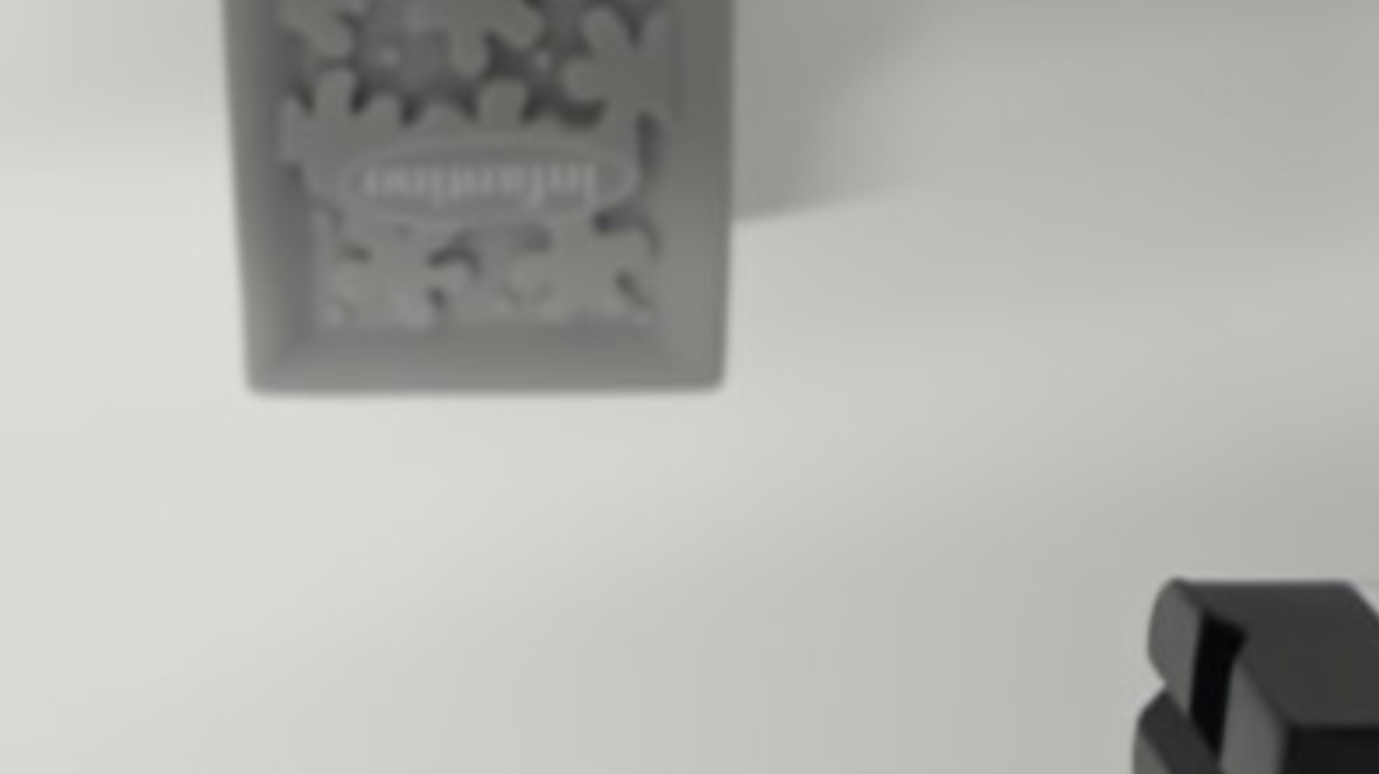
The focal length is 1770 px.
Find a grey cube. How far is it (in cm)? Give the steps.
Position in the image: (484, 57)
Edge pixels: (232, 122), (729, 122)
Size in pixels = 729 - 232 = 497 px
Actual size: about 5.4 cm
Depth = focal length * actual size / size in pixels = 1770 * 5.4 / 497 = 19.2 cm
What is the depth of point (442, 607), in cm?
27.1
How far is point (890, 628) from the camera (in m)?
0.271
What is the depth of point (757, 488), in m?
0.264
